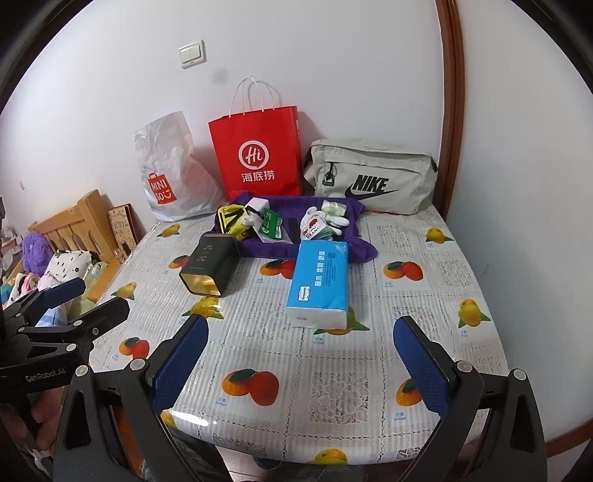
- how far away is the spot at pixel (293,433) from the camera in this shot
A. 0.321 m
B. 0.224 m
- B. 0.224 m
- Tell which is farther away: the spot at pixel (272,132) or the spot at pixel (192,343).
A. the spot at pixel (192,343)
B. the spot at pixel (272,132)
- B. the spot at pixel (272,132)
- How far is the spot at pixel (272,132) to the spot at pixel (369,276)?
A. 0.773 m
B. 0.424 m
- B. 0.424 m
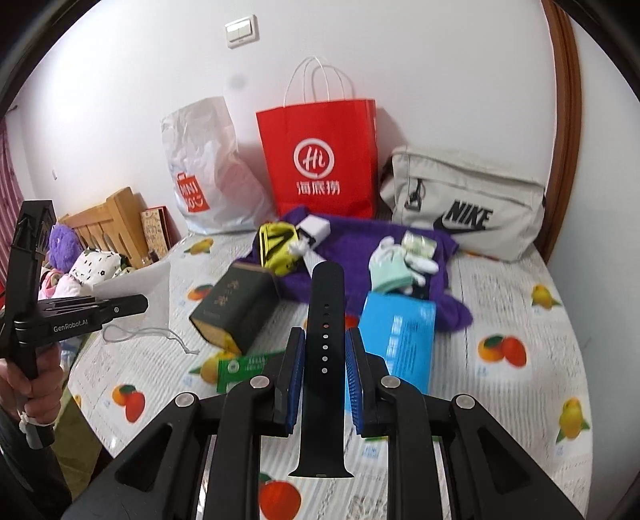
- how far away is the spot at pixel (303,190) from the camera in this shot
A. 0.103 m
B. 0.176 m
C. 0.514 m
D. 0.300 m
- C. 0.514 m
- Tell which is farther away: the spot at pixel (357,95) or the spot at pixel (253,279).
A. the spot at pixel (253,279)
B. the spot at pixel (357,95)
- B. the spot at pixel (357,95)
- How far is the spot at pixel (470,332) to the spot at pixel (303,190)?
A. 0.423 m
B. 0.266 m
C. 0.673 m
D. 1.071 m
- A. 0.423 m
